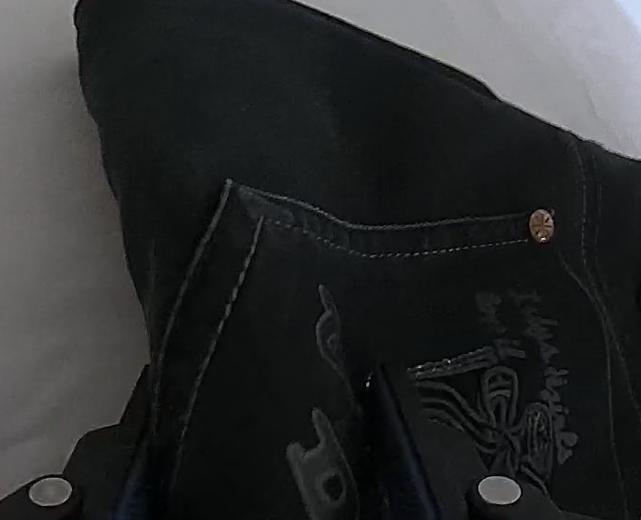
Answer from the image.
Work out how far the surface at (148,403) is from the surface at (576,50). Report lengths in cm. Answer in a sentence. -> The distance of the surface at (148,403) from the surface at (576,50) is about 43.9cm.
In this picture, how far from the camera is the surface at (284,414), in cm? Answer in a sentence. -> Measured from the camera, the surface at (284,414) is 11.2cm away.
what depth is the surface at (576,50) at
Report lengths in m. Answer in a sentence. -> The surface at (576,50) is at a depth of 0.417m.
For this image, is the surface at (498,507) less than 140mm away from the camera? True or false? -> True.
